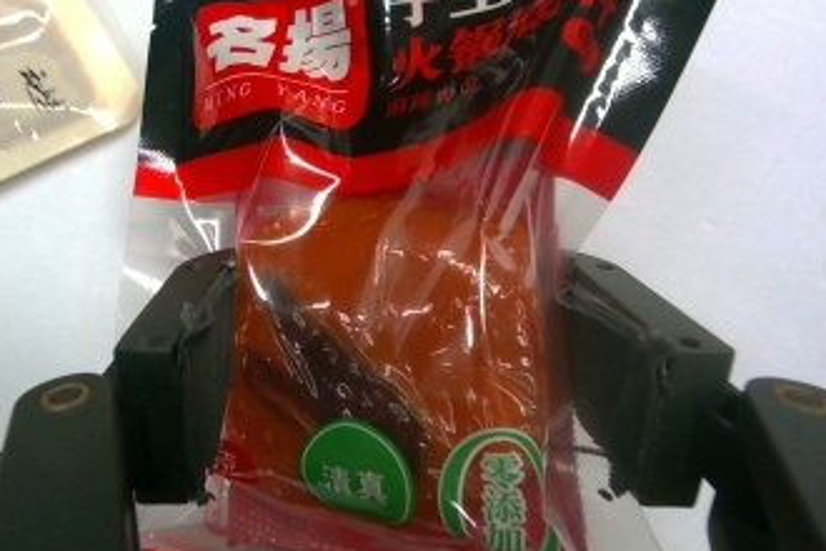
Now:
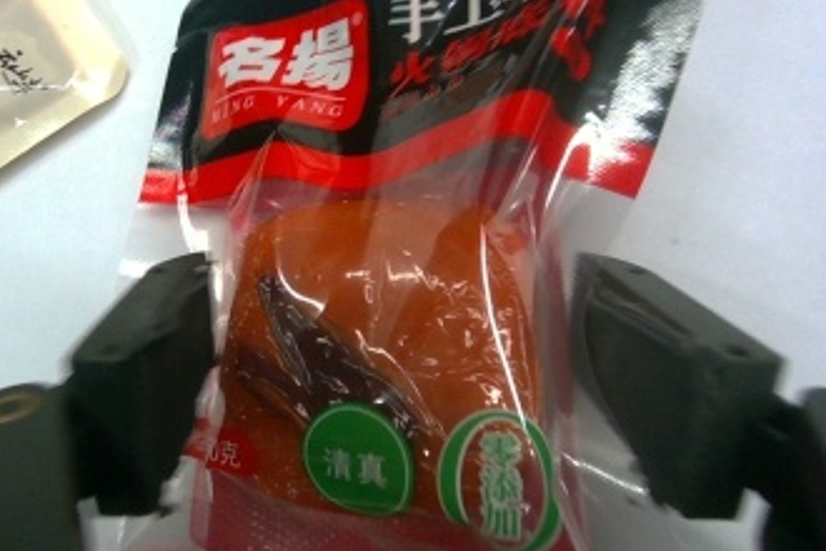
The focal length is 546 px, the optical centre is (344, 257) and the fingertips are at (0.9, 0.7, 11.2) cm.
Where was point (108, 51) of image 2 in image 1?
[127, 83]
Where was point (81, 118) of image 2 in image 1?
[95, 141]
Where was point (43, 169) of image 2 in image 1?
[52, 180]
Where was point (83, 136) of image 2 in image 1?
[93, 156]
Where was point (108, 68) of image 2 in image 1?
[125, 99]
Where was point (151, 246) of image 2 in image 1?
[152, 243]
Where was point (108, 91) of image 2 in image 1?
[123, 119]
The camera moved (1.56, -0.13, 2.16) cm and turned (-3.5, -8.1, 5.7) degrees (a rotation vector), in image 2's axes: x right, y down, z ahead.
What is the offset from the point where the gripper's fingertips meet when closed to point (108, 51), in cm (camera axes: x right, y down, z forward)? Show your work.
Same point in image 1: (127, 83)
Lens distortion: small
Without the rotation = (127, 83) rotated by (3.5, 8.1, -5.7) degrees = (192, 73)
Shift in x = 192 - 108 = 84 px
Pixels from centre = 192 - 344 = -152 px
Depth = (focal length × move right - pixels from centre × move ahead) / shift = (546 × 1.56 - (-152) × 2.16) / 84 = (851.76 - (-328.32)) / 84 = 1180.08 / 84 = 14.0 cm
Right of the camera = (x - centre x) × depth / focal length = (108 - 344) × 14.0 / 546 = -6.1 cm
Down from the camera = (y - centre y) × depth / focal length = (51 - 257) × 14.0 / 546 = -5.3 cm
From the fingertips = (right, down, depth) - fingertips = (-6.1, -5.3, 14.0) - (0.9, 0.7, 11.2) = (-7.0, -6.0, 2.8) cm
If I closed now, would that point be between the fingertips? no
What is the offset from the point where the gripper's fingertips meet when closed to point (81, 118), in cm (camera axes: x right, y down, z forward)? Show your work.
Same point in image 1: (95, 141)
Lens distortion: small
Without the rotation = (95, 141) rotated by (3.5, 8.1, -5.7) degrees = (169, 134)
Shift in x = 169 - 81 = 88 px
Pixels from centre = 169 - 344 = -175 px
Depth = (focal length × move right - pixels from centre × move ahead) / shift = (546 × 1.56 - (-175) × 2.16) / 88 = (851.76 - (-378)) / 88 = 1229.76 / 88 = 14.0 cm
Right of the camera = (x - centre x) × depth / focal length = (81 - 344) × 14.0 / 546 = -6.7 cm
Down from the camera = (y - centre y) × depth / focal length = (118 - 257) × 14.0 / 546 = -3.6 cm
From the fingertips = (right, down, depth) - fingertips = (-6.7, -3.6, 14.0) - (0.9, 0.7, 11.2) = (-7.6, -4.3, 2.8) cm
If I closed now, would that point be between the fingertips? no
